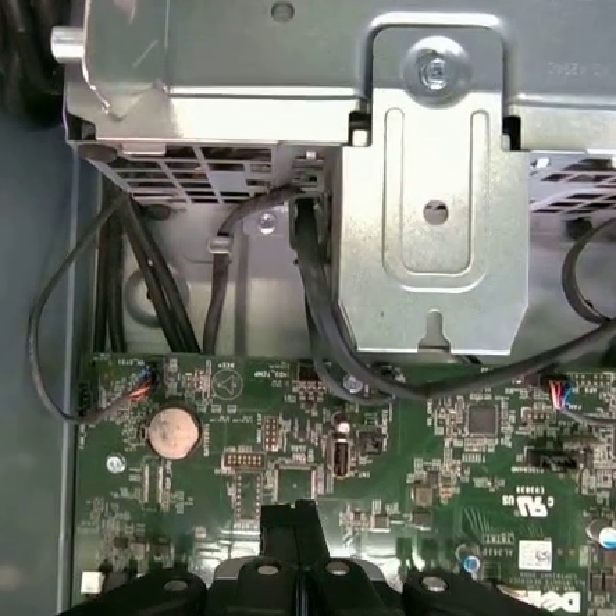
From the image, the width of the coin battery is estimated at 2.1 centimeters.
The camera sees the metal drive cage at a depth of 14.0 centimeters.
